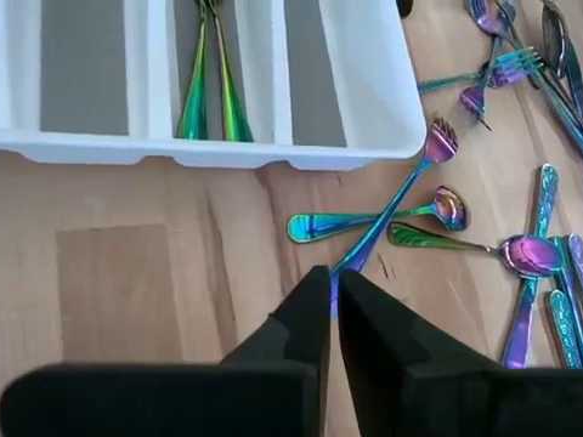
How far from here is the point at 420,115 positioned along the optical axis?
0.641 feet

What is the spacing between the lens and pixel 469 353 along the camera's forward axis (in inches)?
2.44

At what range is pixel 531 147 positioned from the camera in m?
0.312

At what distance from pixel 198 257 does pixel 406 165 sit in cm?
14.3

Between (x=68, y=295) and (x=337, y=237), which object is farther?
(x=337, y=237)

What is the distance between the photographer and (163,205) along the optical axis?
7.15 inches

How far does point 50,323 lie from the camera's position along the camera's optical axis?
0.150 metres

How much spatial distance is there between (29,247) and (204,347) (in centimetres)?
8.0

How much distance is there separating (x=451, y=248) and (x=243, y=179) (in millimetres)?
135

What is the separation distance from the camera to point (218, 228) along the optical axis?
0.189 metres

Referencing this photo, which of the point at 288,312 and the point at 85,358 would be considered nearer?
the point at 288,312

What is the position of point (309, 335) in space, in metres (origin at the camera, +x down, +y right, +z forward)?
(0.020, 0.003, 0.067)

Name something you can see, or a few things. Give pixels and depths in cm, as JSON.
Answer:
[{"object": "iridescent fork", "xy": [390, 209], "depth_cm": 23.0}]

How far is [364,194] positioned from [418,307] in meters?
0.070

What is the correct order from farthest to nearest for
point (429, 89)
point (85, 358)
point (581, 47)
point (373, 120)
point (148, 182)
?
point (581, 47) > point (429, 89) > point (373, 120) > point (148, 182) > point (85, 358)

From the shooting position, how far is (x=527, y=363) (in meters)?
0.239

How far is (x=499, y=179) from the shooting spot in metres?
0.285

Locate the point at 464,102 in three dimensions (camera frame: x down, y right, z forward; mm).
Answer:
(-86, 128, 289)
